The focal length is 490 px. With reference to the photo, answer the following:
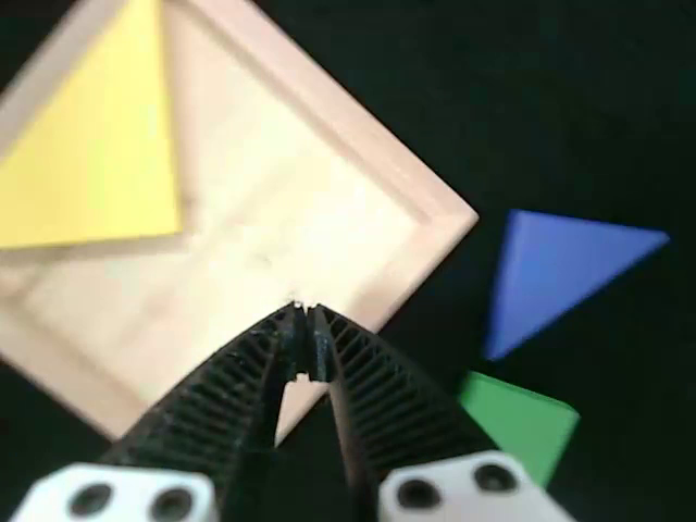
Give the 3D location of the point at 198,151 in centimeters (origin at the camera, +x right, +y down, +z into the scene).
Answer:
(-4.2, -3.0, 14.5)

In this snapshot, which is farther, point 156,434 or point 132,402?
point 132,402

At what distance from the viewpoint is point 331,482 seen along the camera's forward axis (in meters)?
0.162

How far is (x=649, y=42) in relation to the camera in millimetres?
152

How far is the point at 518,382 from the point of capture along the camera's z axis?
162 mm

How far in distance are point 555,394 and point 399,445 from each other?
101 millimetres

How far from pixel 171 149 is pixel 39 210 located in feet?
0.133

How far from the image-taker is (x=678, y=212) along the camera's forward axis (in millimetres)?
159

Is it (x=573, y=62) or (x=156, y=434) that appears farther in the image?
(x=573, y=62)

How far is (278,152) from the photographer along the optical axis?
14.7 cm

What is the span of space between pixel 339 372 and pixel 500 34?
4.43 inches

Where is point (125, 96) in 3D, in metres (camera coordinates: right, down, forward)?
(-0.060, -0.043, 0.137)

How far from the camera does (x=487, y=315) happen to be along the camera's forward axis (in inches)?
6.24

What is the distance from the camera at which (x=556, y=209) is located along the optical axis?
0.156 meters

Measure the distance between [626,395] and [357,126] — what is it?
0.413 feet

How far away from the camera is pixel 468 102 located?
0.494 ft

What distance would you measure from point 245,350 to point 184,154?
6.7cm

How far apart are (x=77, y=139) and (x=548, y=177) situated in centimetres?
13.9

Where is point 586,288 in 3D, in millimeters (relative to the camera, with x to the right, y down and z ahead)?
(75, 11, 152)

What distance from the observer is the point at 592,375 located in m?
0.164
